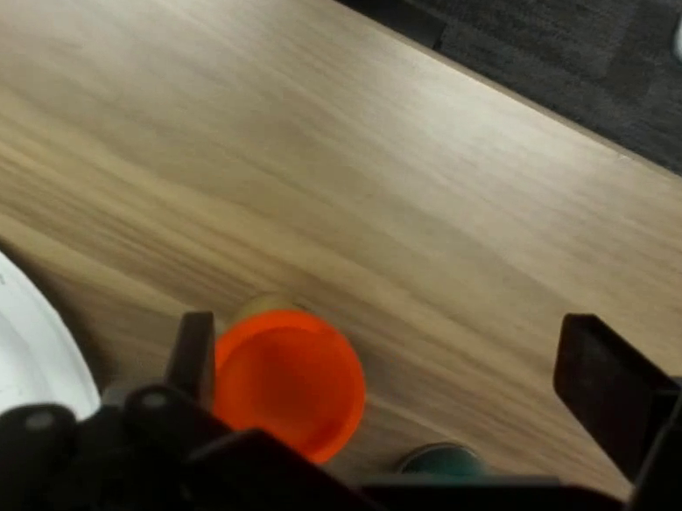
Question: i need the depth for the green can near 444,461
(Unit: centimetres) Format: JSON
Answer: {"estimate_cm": 25.6}

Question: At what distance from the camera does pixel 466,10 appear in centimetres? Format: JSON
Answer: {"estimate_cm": 132.9}

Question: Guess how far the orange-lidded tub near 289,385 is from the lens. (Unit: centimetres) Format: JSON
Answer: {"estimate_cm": 19.8}

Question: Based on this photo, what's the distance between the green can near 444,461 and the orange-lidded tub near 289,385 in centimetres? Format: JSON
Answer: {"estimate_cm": 8.9}

